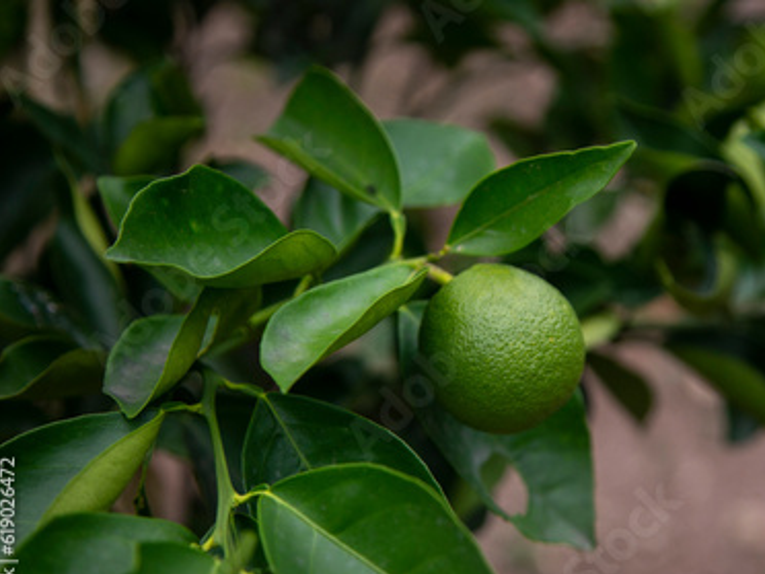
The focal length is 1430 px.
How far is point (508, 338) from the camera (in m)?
0.412
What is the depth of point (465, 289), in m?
0.420
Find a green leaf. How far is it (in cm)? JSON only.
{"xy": [523, 451], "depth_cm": 47.2}
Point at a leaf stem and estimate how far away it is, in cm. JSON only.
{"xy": [221, 470], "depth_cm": 40.9}
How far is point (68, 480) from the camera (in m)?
0.402
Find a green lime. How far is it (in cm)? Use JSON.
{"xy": [502, 348], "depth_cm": 41.2}
